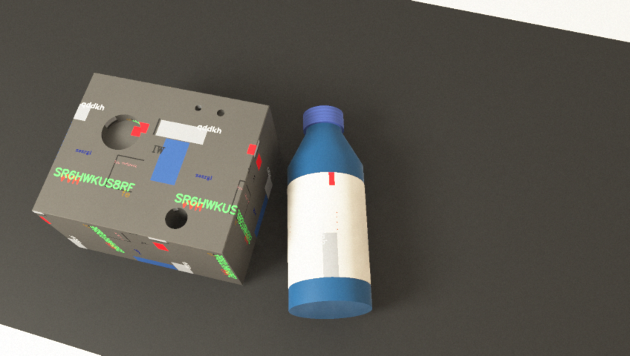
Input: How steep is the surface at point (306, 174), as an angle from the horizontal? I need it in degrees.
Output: Approx. 27 deg
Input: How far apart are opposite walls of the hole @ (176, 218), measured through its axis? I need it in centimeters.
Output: Approx. 1.4 cm
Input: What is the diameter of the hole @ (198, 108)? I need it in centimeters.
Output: Approx. 0.5 cm
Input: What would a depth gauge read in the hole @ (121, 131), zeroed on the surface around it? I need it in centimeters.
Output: Approx. 0.8 cm
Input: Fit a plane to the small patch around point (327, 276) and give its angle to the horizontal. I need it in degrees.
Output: Approx. 2 deg
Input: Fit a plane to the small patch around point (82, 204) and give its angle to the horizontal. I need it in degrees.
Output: Approx. 0 deg
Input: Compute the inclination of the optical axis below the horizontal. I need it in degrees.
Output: Approx. 66 deg
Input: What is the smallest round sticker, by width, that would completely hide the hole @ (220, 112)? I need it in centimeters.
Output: Approx. 0.5 cm
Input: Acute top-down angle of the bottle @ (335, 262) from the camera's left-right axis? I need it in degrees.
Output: Approx. 88 deg
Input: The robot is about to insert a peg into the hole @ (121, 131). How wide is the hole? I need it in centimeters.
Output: Approx. 2.7 cm
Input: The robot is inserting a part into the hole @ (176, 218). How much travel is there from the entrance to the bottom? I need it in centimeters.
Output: Approx. 2.3 cm
